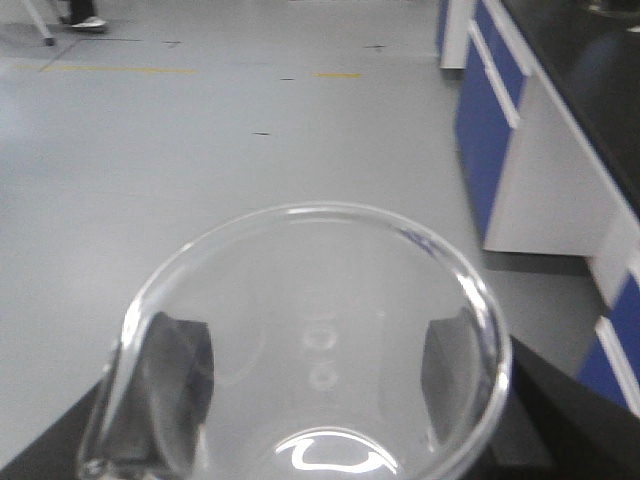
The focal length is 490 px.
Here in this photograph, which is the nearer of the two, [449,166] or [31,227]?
[31,227]

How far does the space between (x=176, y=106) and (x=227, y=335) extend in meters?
2.554

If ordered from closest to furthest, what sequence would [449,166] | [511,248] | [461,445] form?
[461,445]
[511,248]
[449,166]

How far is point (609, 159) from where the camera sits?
70.2 centimetres

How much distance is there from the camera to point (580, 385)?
0.086 meters

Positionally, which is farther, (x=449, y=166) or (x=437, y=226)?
(x=449, y=166)

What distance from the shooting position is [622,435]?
7.0 cm

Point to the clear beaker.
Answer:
(310, 340)

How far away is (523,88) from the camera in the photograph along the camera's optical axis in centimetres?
121.9

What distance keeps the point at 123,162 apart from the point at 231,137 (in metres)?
0.475

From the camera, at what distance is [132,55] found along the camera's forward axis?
9.907 ft

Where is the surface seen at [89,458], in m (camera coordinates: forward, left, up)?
(0.075, 0.035, -0.036)

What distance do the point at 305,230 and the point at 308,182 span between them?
1.858m

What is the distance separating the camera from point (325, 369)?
11.8 centimetres

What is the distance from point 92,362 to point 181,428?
54.75 inches

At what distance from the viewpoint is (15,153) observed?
2.147 metres

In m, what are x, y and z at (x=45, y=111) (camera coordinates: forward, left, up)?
(2.451, 1.349, 0.549)

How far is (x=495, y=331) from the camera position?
96mm
